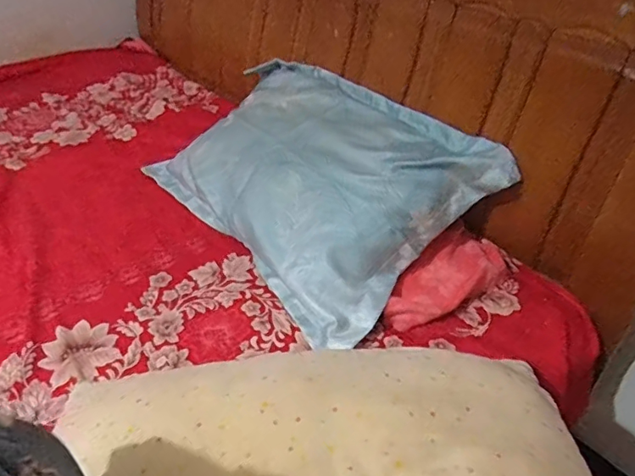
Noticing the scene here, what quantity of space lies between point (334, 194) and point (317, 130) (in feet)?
0.62

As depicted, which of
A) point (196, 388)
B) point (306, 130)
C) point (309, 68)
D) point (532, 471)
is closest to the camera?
point (532, 471)

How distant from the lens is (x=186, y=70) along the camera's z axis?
158.1cm

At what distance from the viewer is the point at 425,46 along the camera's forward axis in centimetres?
101.4

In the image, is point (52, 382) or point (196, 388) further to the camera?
point (52, 382)

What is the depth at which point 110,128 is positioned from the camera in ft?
4.64

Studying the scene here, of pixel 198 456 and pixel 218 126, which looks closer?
pixel 198 456

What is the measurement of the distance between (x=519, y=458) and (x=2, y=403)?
0.71 metres

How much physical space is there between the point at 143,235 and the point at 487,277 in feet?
2.27

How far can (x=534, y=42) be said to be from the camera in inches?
32.93

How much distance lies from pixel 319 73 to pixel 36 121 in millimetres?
822

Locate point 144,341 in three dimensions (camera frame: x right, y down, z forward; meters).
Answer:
(-0.289, 0.174, 0.855)

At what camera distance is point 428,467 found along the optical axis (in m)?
0.52

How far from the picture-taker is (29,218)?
107.7cm

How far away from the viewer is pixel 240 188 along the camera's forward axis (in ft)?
3.30

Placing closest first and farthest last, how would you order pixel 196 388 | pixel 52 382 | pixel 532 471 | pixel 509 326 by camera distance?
pixel 532 471 → pixel 196 388 → pixel 52 382 → pixel 509 326

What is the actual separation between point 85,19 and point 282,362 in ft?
5.44

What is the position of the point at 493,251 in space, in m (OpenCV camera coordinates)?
(0.338, 0.027, 0.981)

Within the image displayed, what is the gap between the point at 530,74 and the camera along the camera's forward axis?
0.87 meters

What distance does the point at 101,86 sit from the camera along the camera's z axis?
1.59 m

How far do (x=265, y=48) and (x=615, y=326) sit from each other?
1.03 m

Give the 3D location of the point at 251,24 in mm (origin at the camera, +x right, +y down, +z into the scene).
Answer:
(-174, -563, 1343)

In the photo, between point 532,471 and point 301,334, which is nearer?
point 532,471
